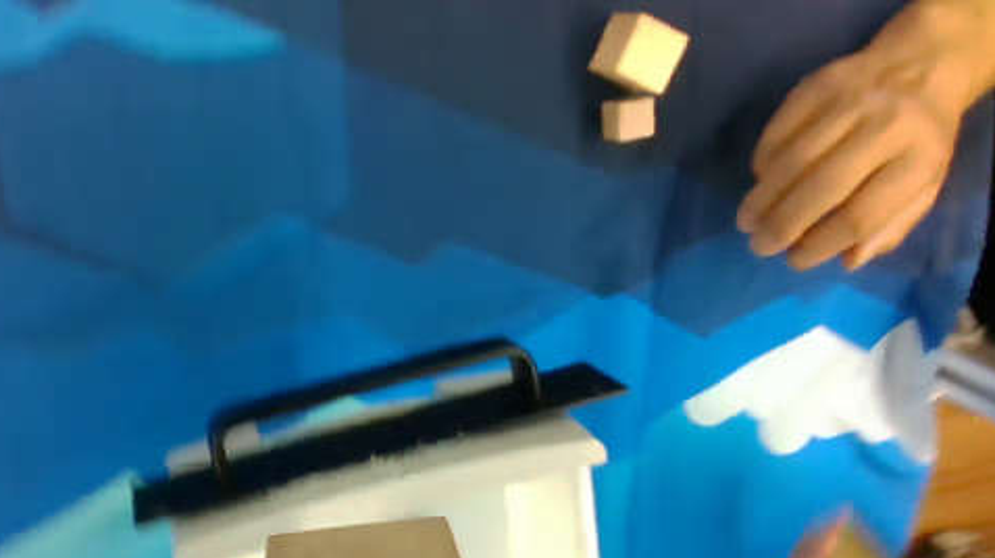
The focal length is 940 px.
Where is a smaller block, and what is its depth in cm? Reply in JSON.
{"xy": [642, 48], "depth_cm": 47.3}
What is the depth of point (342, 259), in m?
0.506
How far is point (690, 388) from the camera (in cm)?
58.9
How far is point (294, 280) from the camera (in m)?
0.503
